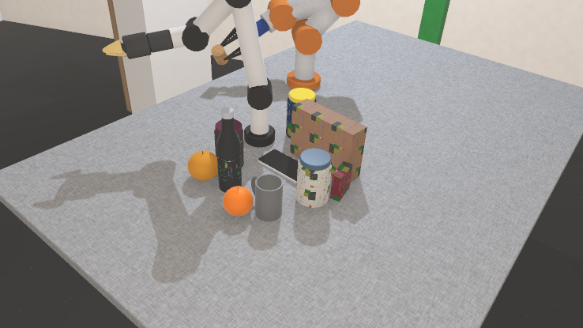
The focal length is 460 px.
(1) Please tell me the depth of the spot at pixel (x=518, y=77) as seen from the camera.
a) 93 centimeters
b) 189 centimeters
Solution: b)
(2) What's the camera's distance to the mug @ (x=268, y=199)?
a) 110 centimeters
b) 212 centimeters
Solution: a)
(3) Where along the depth axis is the bottle @ (x=228, y=152), counting from the camera?
a) 40 centimeters
b) 68 centimeters
c) 114 centimeters
d) 193 centimeters
Solution: c)
(4) Which is closest to the camera between the spot at pixel (x=265, y=285) and the box @ (x=327, y=134)?
a) the box @ (x=327, y=134)
b) the spot at pixel (x=265, y=285)
Solution: b)
(5) Estimate how far the box @ (x=327, y=134) lies from the spot at pixel (x=211, y=179) in the physical scene.
a) 7 centimeters
b) 15 centimeters
c) 33 centimeters
Solution: c)
